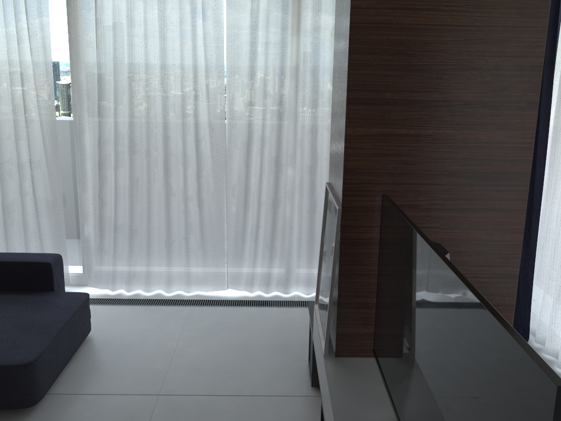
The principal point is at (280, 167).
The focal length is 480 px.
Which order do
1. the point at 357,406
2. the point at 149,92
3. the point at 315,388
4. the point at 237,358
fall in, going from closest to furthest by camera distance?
the point at 357,406
the point at 315,388
the point at 237,358
the point at 149,92

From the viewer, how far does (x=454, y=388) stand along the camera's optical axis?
1.16 m

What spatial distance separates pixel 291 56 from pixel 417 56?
5.81 feet

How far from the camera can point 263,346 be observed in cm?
319

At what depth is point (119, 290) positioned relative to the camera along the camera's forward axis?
3963 millimetres

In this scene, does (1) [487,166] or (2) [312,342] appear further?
(2) [312,342]

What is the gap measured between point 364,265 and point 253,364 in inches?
50.7

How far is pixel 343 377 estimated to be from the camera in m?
2.04

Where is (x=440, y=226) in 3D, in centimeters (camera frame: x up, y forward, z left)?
(-25, 208, -69)

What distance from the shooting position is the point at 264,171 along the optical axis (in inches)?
148

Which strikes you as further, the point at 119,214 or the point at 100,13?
the point at 119,214

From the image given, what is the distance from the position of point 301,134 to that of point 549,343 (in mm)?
2175

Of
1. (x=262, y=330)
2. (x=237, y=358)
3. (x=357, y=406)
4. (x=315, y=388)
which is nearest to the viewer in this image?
(x=357, y=406)

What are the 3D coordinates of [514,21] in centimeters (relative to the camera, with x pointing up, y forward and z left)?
(58, 192, -93)

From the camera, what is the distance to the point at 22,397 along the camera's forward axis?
2485 mm

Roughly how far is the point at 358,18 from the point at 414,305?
110cm

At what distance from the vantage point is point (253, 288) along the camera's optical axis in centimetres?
391

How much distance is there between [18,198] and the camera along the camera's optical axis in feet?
12.6

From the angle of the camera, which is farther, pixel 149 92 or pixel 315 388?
pixel 149 92

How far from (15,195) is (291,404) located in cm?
269

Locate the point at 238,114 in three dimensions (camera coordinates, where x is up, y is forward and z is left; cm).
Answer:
(40, 367, 32)

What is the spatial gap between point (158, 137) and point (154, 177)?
0.32 m

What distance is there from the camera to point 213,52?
359 centimetres
